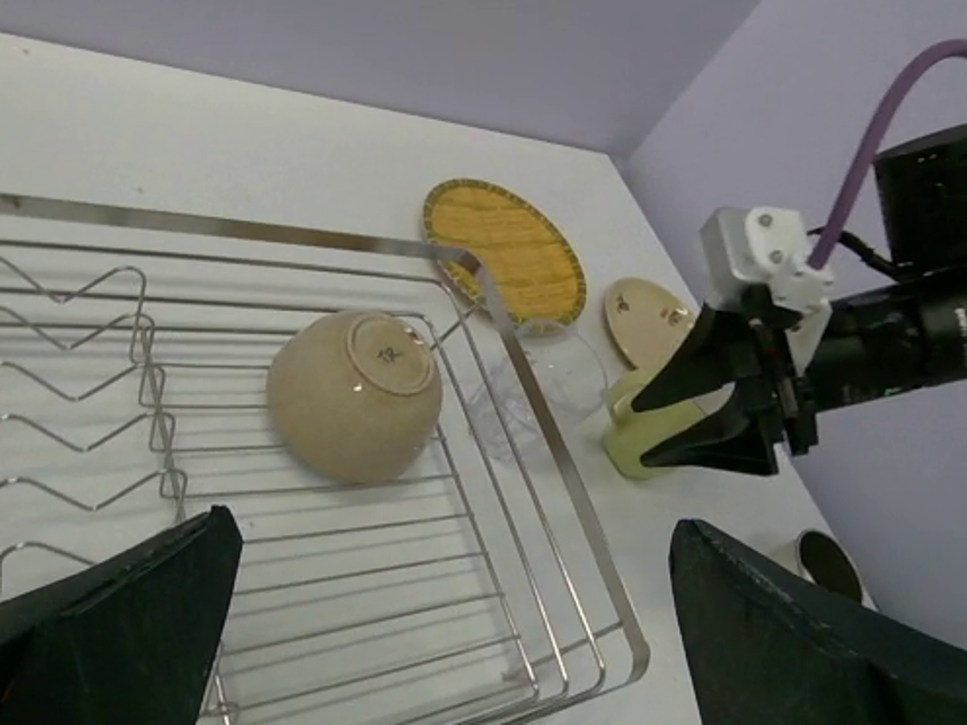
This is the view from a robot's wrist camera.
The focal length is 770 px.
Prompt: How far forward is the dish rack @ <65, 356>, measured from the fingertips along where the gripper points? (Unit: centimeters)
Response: Roughly 24.5 cm

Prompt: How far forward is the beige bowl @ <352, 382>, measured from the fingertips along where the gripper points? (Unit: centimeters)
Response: Roughly 23.5 cm

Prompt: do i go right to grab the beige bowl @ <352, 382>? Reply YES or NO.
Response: NO

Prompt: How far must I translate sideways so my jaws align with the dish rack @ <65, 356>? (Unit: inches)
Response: Left 9.7 in

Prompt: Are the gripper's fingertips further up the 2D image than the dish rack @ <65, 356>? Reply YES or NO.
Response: NO

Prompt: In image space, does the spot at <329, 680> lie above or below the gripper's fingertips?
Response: Below

